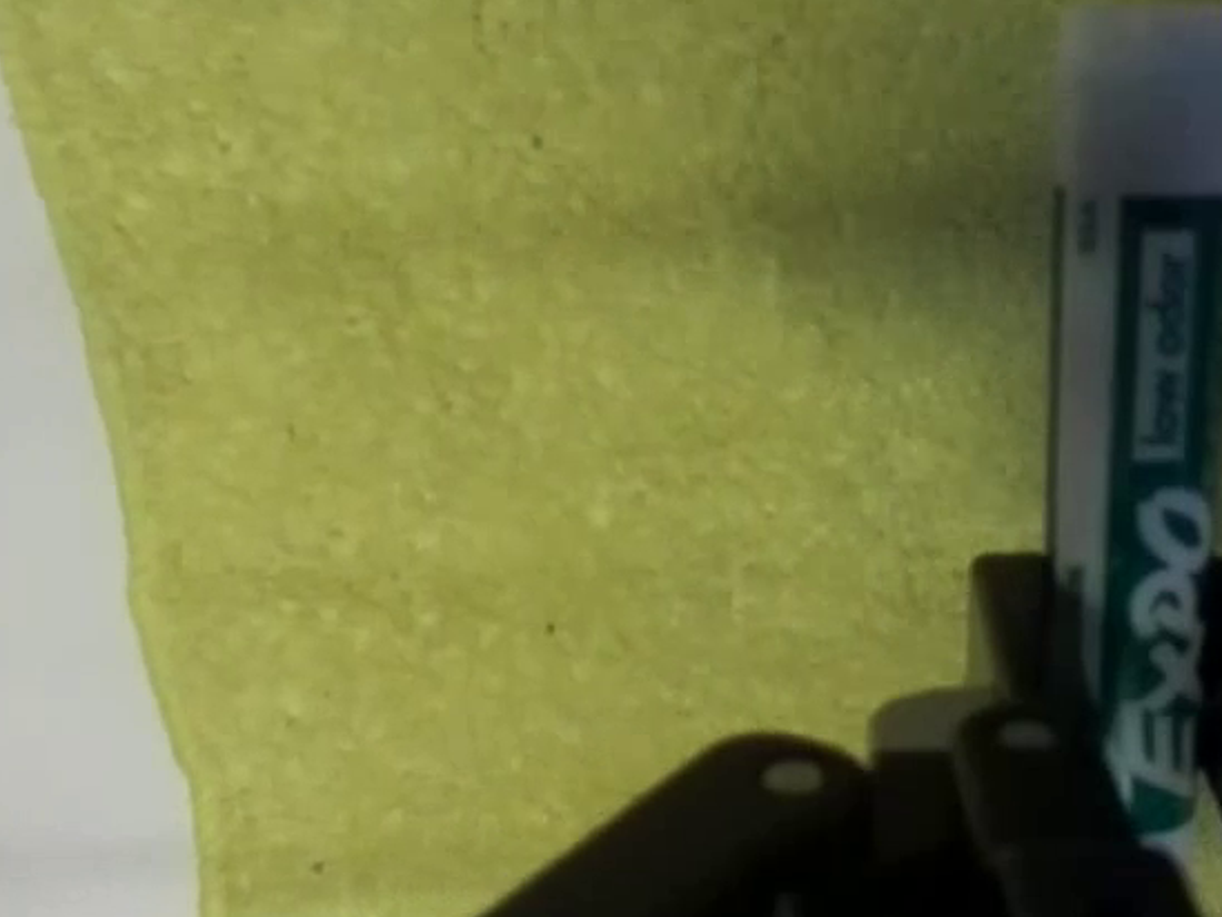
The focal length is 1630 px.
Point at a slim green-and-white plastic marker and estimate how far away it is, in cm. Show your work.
Pixel: (1158, 61)
Opposite edges: (1048, 420), (1213, 428)
Size in pixels = sqrt((1213 - 1048)**2 + (428 - 420)**2) = 165 px
Real size ~ 1.6 cm
Depth = focal length * real size / size in pixels = 1630 * 1.6 / 165 = 15.8 cm
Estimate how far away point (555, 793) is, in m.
0.223
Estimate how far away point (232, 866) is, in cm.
23.7
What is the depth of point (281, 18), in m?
0.191
